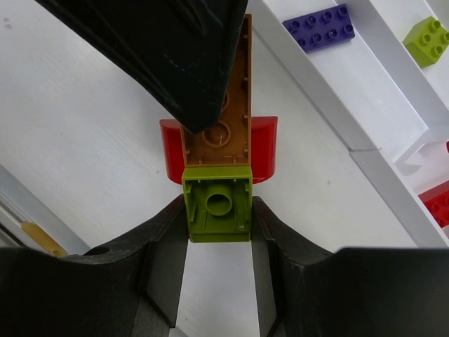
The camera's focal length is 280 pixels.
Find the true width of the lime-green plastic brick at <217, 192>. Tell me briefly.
The width of the lime-green plastic brick at <217, 192> is 1.2 inches.

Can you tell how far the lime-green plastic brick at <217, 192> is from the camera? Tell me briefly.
Looking through the camera, the lime-green plastic brick at <217, 192> is about 4.8 inches away.

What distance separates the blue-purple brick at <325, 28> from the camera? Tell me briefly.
Looking through the camera, the blue-purple brick at <325, 28> is about 9.8 inches away.

